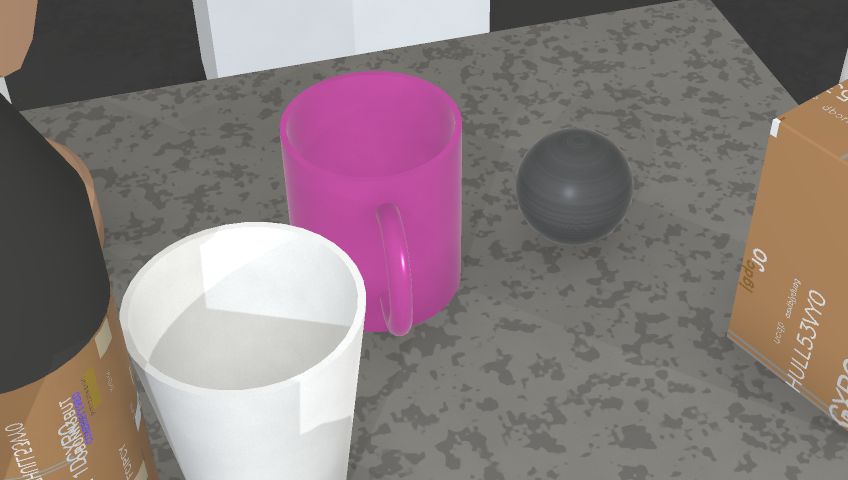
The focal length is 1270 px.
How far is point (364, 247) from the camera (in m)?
0.56
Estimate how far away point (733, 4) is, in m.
2.00
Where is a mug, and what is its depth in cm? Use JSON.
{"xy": [383, 208], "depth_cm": 53.8}
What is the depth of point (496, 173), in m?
0.68
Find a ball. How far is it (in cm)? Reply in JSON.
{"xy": [574, 186], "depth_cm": 59.6}
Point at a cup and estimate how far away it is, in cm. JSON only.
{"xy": [249, 338], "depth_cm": 51.9}
